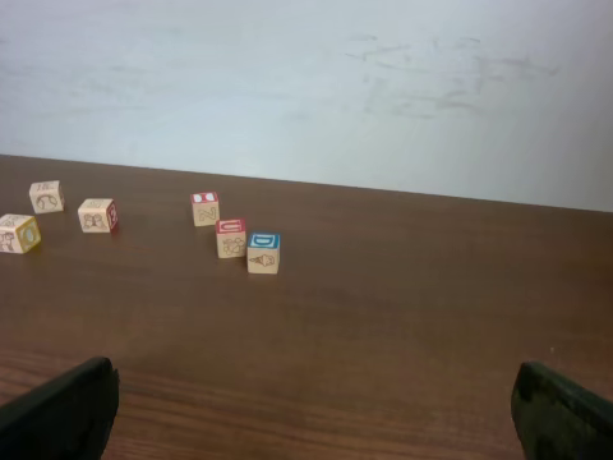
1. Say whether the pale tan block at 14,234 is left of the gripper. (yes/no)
yes
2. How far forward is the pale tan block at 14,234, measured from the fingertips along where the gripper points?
30.6 centimetres
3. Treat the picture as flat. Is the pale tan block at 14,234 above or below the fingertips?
above
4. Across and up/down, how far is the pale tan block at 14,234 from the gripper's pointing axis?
30.7 centimetres left, then 10.9 centimetres down
